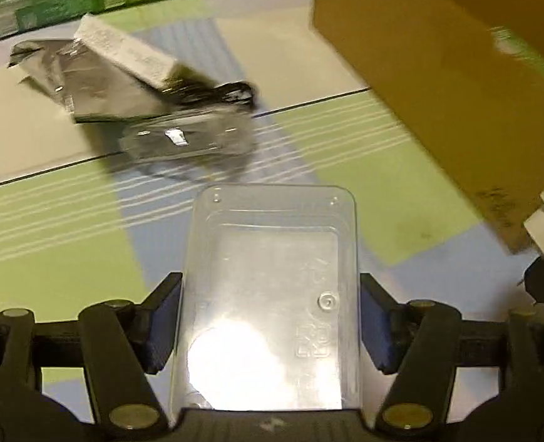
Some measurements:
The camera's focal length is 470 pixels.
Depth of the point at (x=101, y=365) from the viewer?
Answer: 7.9 cm
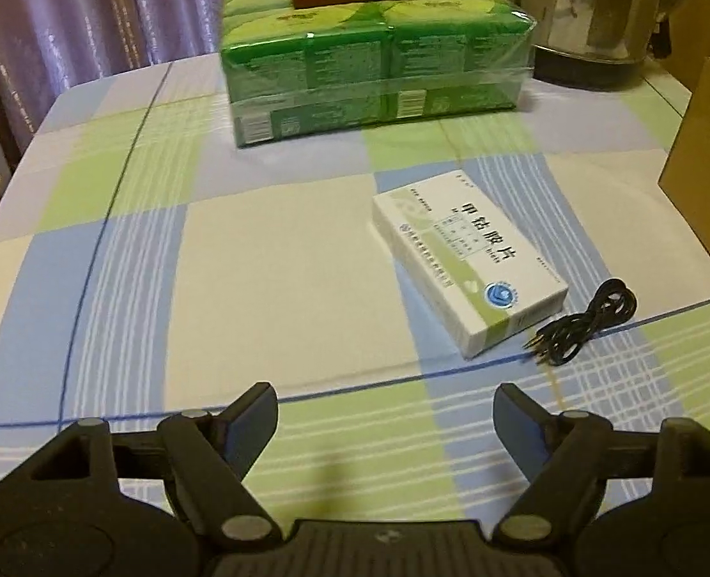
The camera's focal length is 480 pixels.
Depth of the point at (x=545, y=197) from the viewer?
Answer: 34.4 cm
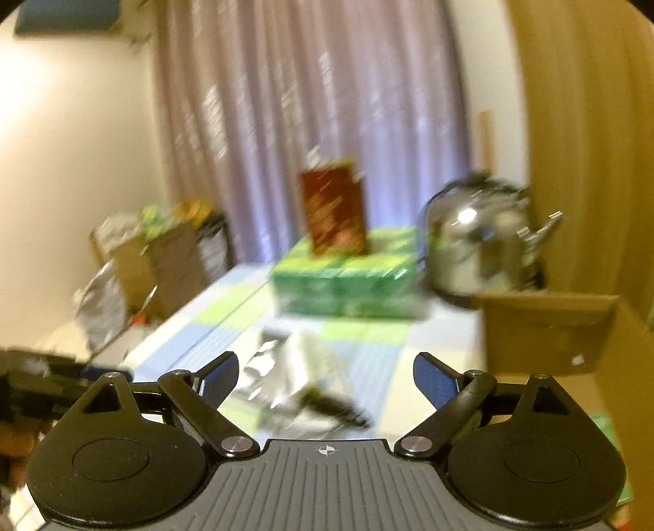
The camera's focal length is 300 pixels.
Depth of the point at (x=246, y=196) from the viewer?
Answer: 164.5 cm
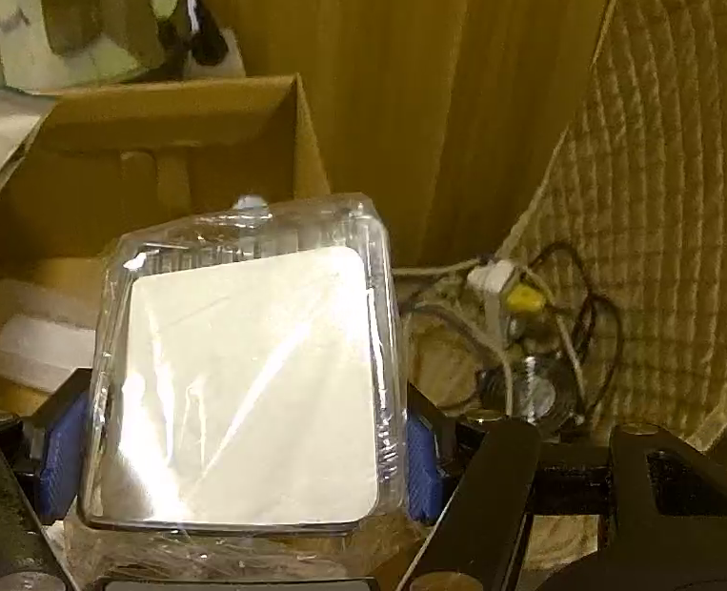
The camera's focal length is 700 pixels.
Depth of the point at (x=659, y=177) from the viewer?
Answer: 68.1 cm
